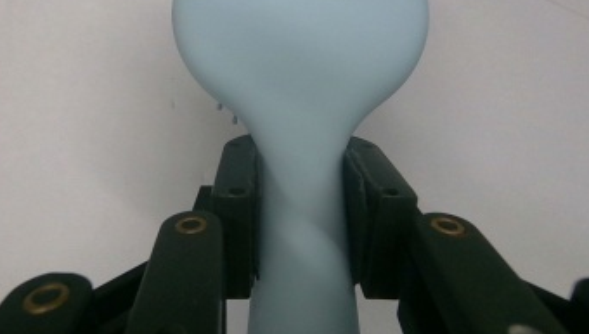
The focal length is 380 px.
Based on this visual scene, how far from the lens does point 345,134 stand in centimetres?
10.0

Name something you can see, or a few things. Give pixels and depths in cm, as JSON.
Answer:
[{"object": "hairbrush", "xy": [300, 210], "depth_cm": 9.2}]

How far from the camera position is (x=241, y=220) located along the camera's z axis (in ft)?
0.25

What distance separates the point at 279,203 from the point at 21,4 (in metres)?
0.19

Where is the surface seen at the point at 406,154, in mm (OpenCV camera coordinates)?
(52, -6, 181)

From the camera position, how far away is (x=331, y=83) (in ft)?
0.32

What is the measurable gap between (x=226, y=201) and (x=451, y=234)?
4.3 centimetres

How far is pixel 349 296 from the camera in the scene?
8.9 centimetres

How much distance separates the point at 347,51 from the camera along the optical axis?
95 millimetres

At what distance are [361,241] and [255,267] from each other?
24mm

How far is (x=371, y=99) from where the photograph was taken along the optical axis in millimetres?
100

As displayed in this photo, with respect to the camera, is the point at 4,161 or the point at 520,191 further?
the point at 520,191

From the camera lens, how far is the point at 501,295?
0.06m

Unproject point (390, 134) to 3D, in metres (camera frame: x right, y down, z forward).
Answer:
(0.046, -0.016, 0.183)

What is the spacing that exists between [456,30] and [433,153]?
0.07 meters

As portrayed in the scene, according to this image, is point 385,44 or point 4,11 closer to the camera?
point 385,44

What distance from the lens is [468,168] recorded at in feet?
0.60

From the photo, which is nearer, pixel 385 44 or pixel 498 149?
pixel 385 44
